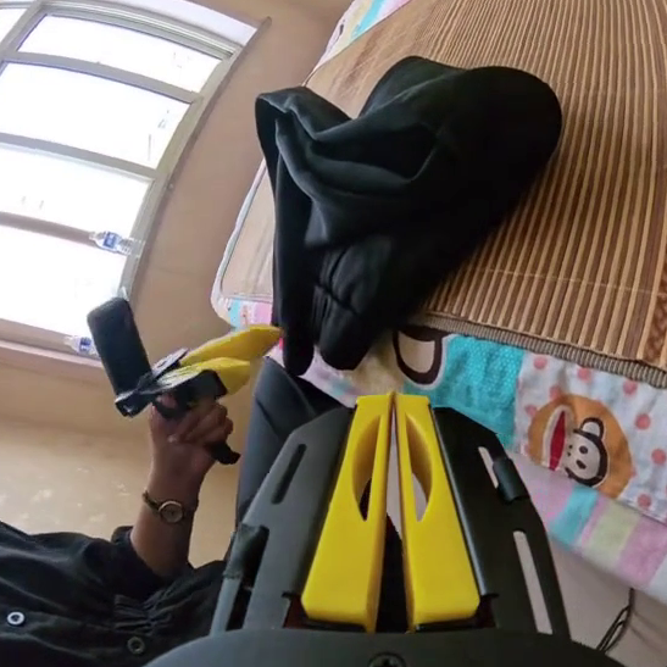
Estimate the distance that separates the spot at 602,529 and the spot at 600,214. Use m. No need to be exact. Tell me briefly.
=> Going straight from the spot at 602,529 to the spot at 600,214 covers 0.24 metres.
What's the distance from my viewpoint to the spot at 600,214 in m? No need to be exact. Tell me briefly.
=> Measured from the camera, the spot at 600,214 is 0.20 metres away.
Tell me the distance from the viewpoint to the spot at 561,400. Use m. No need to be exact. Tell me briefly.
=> Relative to the camera, the spot at 561,400 sits at a depth of 0.19 metres.
